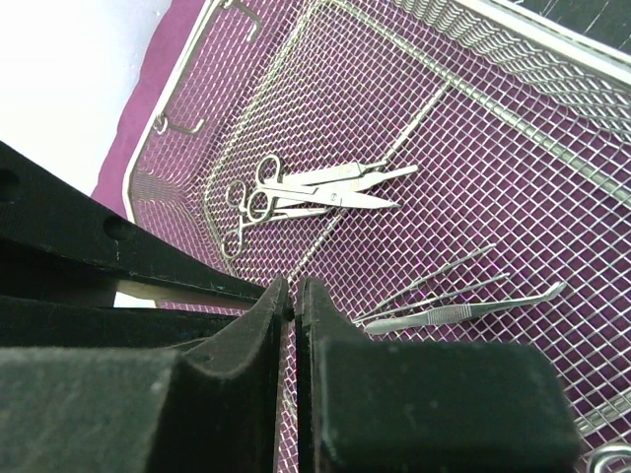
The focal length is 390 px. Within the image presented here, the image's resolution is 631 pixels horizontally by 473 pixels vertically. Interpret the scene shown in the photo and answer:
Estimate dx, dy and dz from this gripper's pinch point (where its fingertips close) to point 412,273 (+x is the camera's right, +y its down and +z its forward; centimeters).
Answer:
(5.9, 0.1, 5.4)

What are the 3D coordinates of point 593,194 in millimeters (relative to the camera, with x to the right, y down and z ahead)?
(110, -18, 152)

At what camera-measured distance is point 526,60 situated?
146mm

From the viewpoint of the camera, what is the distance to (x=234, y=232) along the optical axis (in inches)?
12.63

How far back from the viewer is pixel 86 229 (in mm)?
111

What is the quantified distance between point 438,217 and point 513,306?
0.06 meters

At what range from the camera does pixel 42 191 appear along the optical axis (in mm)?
101

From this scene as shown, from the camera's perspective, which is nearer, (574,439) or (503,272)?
(574,439)

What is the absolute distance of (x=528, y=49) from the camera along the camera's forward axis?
0.14 m

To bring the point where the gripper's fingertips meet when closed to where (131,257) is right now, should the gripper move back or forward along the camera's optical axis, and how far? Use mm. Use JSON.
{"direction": "back", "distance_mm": 27}

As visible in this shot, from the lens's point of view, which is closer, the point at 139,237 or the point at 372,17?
the point at 139,237

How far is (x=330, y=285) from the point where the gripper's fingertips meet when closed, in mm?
94

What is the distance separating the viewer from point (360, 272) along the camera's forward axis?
22.8 centimetres

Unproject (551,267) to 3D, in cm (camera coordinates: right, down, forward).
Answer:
(9.6, 1.1, 15.8)

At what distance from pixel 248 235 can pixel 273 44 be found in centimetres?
16.1

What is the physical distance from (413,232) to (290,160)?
121 millimetres

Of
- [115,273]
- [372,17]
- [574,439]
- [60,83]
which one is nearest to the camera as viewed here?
[574,439]

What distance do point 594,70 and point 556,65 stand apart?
0.89 inches

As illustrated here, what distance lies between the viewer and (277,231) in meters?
0.28

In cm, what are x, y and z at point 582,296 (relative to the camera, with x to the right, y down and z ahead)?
(10.3, 2.2, 14.9)

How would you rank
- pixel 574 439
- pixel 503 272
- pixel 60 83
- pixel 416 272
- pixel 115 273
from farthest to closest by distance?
pixel 60 83, pixel 416 272, pixel 503 272, pixel 115 273, pixel 574 439

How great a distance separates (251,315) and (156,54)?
1.761ft

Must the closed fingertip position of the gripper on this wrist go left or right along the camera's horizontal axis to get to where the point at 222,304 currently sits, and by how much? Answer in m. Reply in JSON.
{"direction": "left", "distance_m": 0.029}

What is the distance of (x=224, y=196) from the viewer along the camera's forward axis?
341mm

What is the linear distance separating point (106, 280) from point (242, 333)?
64 mm

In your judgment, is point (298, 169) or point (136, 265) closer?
point (136, 265)

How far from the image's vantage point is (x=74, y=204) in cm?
10.9
